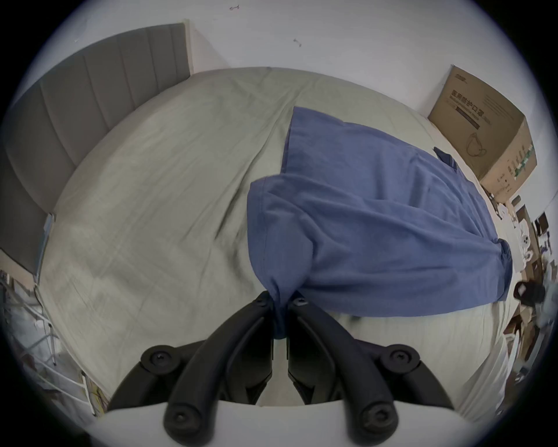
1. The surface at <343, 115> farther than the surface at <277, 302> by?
21.3 centimeters
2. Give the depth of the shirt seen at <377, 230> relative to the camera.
15.0 centimeters
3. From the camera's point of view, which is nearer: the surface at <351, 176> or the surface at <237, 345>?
the surface at <237, 345>
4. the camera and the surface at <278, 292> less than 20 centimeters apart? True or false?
true
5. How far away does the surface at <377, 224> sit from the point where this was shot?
15.1 centimeters
